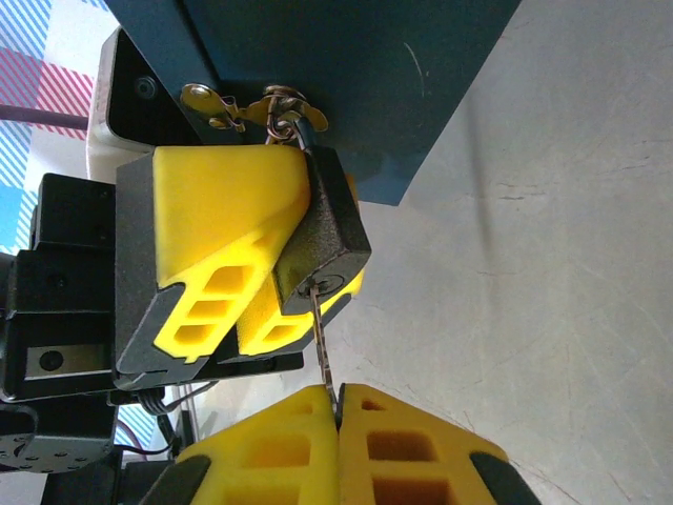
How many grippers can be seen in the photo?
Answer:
There are two grippers.
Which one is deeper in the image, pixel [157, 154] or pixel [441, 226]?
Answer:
pixel [441, 226]
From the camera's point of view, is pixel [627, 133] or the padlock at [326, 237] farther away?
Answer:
pixel [627, 133]
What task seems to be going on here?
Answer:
Unlocking a padlock with a key
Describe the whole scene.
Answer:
Two grippers with yellow fingers are working at a dark padlock hanging from a brass-coloured latch on a dark blue-green box. One gripper holds the lock while the other, at the bottom, holds a thin key at its keyhole. A scuffed pale grey surface fills the right side, and some striped, colourful material shows at the left.
